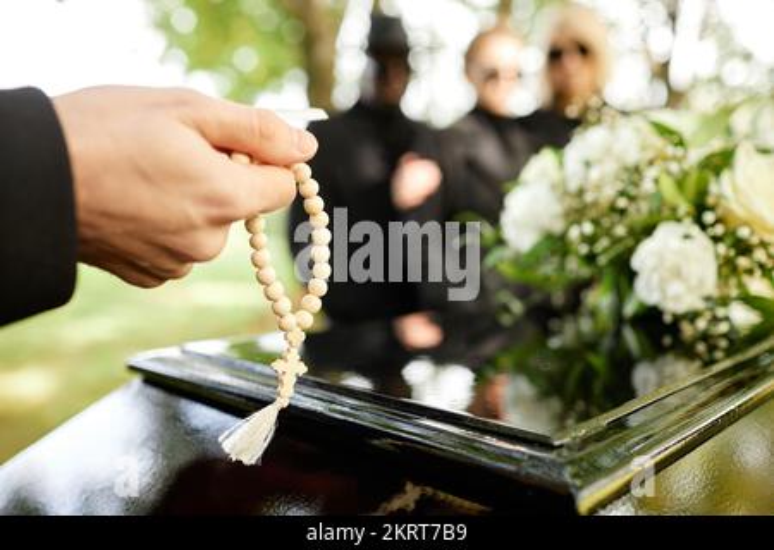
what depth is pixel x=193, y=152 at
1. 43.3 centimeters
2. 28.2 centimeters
1
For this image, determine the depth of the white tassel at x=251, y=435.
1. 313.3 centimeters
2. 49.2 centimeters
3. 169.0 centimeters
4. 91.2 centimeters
2
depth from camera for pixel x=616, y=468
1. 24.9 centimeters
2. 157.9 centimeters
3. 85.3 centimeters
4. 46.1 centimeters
4
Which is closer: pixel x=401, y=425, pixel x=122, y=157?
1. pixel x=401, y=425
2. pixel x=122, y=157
2
